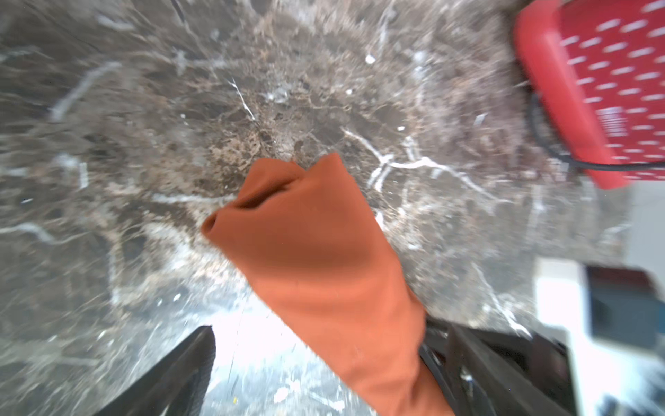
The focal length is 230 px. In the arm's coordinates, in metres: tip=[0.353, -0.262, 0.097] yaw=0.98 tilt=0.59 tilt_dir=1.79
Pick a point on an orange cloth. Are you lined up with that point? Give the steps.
Orange cloth: pixel (372, 311)
Spot straight below the gripper: (302, 302)
Offset right in the picture ≈ 0.042 m
Offset up in the picture ≈ -0.011 m
Picture right, in the arm's axes = (cos(yaw), sin(yaw)) = (cos(0.98), sin(0.98)) = (0.557, 0.830)
Picture up, in the arm's axes = (-sin(yaw), cos(yaw)) = (-0.830, 0.557)
Move = offset right × picture right + offset up × picture up = 0.042 × (0.557, 0.830) + (-0.011) × (-0.830, 0.557) = (0.033, 0.029) m
New position = tip + move = (0.353, -0.262) + (0.033, 0.029) = (0.386, -0.233) m
Distance to move = √(0.033² + 0.029²) = 0.044 m
Lined up (within 0.02 m)? 0.044 ≥ 0.02, so no
